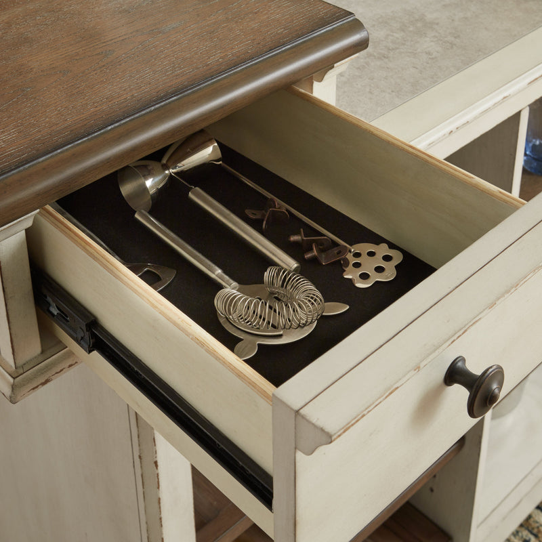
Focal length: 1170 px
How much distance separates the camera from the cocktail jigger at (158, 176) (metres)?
1.088 metres
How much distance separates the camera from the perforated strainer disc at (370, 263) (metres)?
1.011 metres
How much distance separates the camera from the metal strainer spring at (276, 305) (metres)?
0.965 metres
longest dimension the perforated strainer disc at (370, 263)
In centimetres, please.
5.1 centimetres
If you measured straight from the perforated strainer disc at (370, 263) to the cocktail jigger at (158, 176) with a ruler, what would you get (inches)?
8.7 inches
